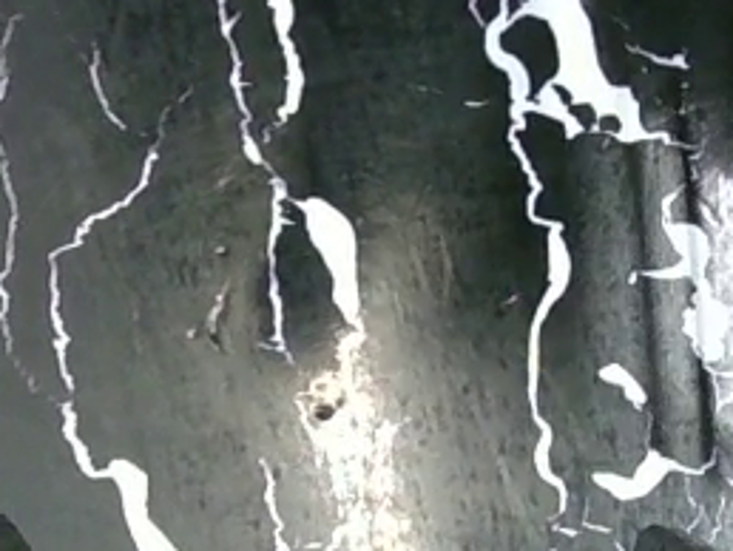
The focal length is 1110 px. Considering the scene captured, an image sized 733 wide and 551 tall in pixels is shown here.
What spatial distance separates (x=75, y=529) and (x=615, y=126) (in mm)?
146

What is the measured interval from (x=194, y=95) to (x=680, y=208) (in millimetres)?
98

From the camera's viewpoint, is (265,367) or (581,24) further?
(265,367)

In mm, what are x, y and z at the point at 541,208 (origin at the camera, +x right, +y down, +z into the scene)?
(34, -13, 221)

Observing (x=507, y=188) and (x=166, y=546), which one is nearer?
(x=507, y=188)

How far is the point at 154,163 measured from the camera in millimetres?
229

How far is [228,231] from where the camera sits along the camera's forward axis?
229mm

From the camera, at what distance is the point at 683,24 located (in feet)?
0.692

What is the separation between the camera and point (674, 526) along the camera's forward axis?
0.229 meters

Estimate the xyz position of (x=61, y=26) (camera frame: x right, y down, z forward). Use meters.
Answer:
(-0.061, -0.049, 0.226)

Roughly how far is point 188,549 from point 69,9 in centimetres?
11.7

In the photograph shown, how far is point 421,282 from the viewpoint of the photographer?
0.742 ft

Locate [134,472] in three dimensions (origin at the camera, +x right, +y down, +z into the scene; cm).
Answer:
(-5.2, 4.4, 24.3)

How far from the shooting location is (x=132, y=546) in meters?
0.246

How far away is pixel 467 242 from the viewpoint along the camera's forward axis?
0.733ft

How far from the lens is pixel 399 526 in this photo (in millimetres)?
237

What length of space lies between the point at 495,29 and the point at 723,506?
107 millimetres

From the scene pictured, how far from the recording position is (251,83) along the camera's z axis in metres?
0.223

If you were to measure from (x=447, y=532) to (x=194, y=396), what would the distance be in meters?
0.062

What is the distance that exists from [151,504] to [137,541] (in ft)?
0.034

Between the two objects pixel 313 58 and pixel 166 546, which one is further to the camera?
pixel 166 546
